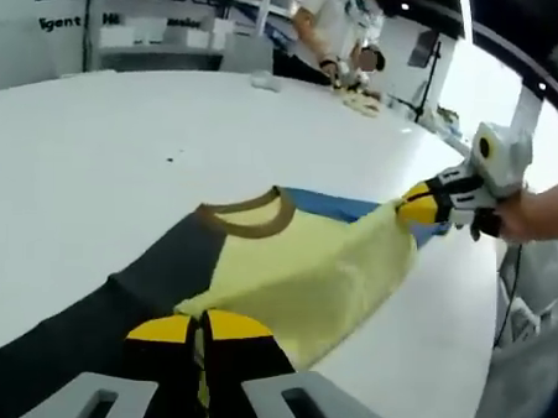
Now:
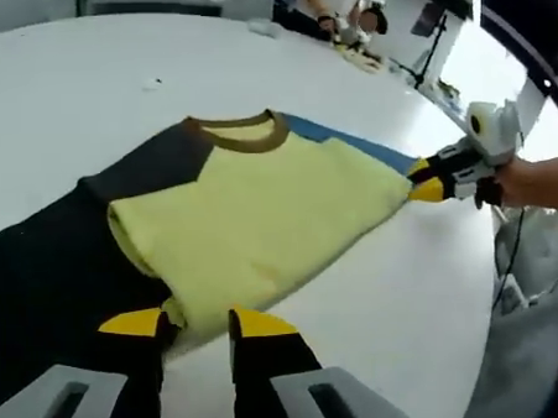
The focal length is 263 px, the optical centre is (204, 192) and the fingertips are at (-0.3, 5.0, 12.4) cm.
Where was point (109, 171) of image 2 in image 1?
[134, 266]
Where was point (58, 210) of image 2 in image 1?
[92, 305]
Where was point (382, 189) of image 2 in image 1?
[388, 255]
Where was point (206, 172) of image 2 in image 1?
[221, 264]
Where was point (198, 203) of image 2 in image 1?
[217, 298]
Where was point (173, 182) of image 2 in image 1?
[193, 277]
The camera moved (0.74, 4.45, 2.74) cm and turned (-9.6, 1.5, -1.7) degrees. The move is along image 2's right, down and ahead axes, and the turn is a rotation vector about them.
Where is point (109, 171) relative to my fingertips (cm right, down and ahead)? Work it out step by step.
Same point in image 1: (134, 266)
Lens distortion: too large to triangulate
Depth ≈ 21.0 cm
Right of the camera ≈ -7.9 cm
Down from the camera ≈ -1.8 cm
Offset = (right, down, depth) − fingertips = (-7.9, -1.8, 21.0) − (-0.3, 5.0, 12.4) = (-7.6, -6.8, 8.6) cm
If I closed now, would that point be between the fingertips? no
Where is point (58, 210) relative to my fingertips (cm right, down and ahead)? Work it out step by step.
Same point in image 1: (92, 305)
Lens distortion: too large to triangulate
Depth ≈ 17.3 cm
Right of the camera ≈ -10.8 cm
Down from the camera ≈ 1.3 cm
Offset = (right, down, depth) − fingertips = (-10.8, 1.3, 17.3) − (-0.3, 5.0, 12.4) = (-10.5, -3.7, 4.9) cm
If I closed now, would that point be between the fingertips? no
